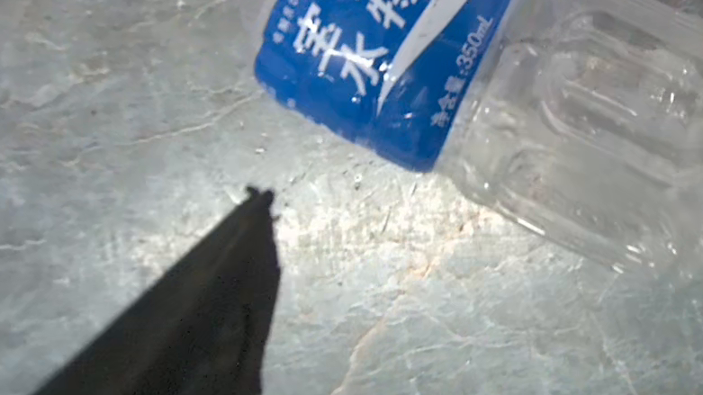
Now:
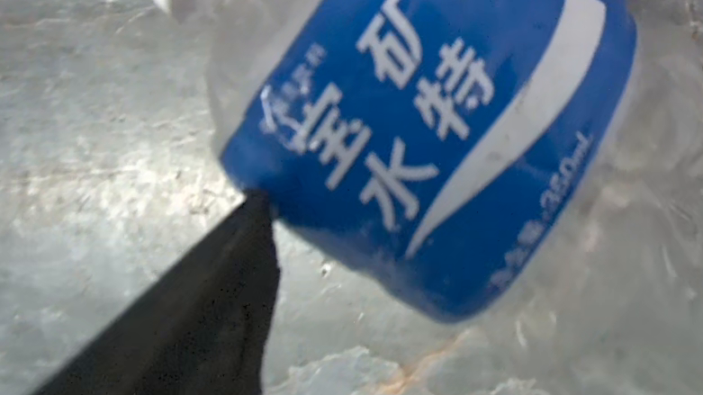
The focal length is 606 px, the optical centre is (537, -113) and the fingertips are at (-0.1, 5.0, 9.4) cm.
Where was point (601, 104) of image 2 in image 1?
out of view
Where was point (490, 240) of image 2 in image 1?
[427, 92]
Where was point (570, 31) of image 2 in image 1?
out of view
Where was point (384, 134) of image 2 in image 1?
[350, 31]
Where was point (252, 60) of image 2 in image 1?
[264, 0]
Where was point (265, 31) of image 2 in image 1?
out of view
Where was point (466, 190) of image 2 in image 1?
[406, 59]
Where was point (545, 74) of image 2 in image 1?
out of view
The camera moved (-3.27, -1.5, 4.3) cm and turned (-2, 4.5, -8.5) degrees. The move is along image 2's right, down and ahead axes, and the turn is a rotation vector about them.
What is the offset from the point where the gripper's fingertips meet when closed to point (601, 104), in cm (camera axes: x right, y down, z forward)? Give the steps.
Same point in image 1: out of view, so can't triangulate
Depth ≈ 9.3 cm
Right of the camera ≈ 1.0 cm
Down from the camera ≈ 3.1 cm
Offset = (right, down, depth) - fingertips = (1.0, 3.1, 9.3) - (-0.1, 5.0, 9.4) = (1.1, -1.9, -0.1) cm
Would the fingertips close on that exact spot? maybe
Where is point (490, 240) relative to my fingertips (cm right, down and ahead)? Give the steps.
Same point in image 1: (427, 92)
Lens distortion: small
Without the rotation = (427, 92) rotated by (2, -4.5, 8.5) degrees = (351, 50)
Shift in y = 50 - 240 = -190 px
Pixels from centre = 50 - (-113) = 163 px
Depth = (focal length × move down - pixels from centre × move ahead) / shift = (606 × (-1.5) - 163 × 4.3) / (-190) = (-909 - 700.9) / (-190) = -1609.9 / (-190) = 8.5 cm
Right of the camera ≈ -0.7 cm
Down from the camera ≈ 4.6 cm
Offset = (right, down, depth) - fingertips = (-0.7, 4.6, 8.5) - (-0.1, 5.0, 9.4) = (-0.6, -0.4, -0.9) cm
Would the fingertips close on that exact spot? yes
